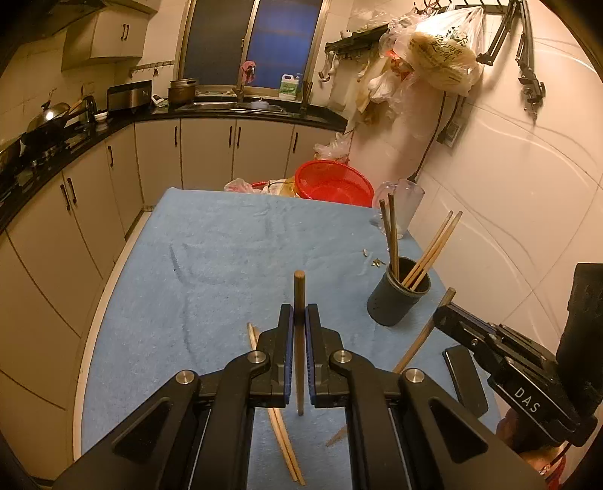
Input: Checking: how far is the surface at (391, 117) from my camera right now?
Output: Roughly 85.0 cm.
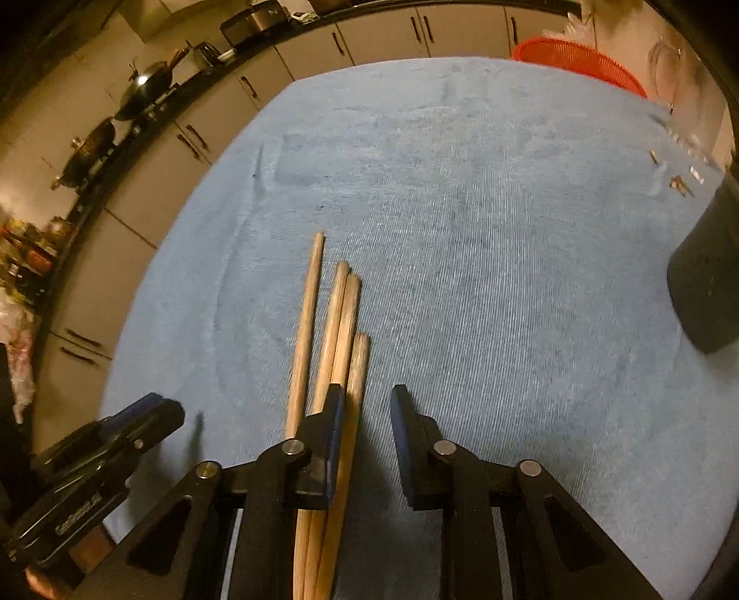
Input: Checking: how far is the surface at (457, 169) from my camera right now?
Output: Roughly 16.7 cm.
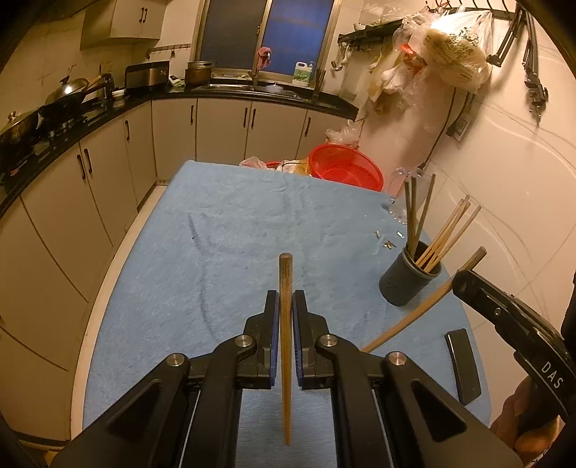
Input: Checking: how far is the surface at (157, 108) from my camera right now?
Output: Roughly 113.6 cm.
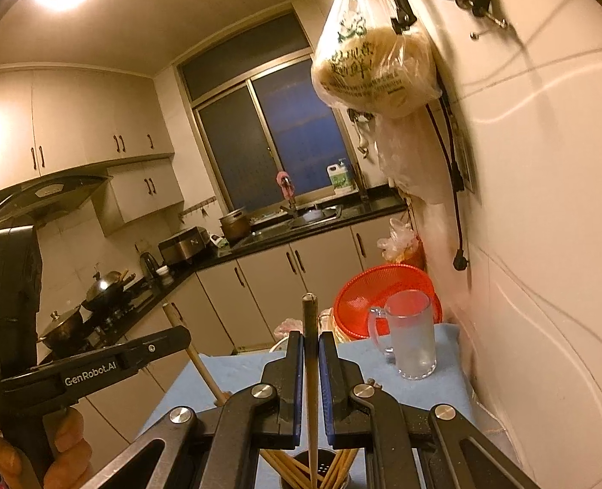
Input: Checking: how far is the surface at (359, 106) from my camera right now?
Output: Roughly 46.3 cm.
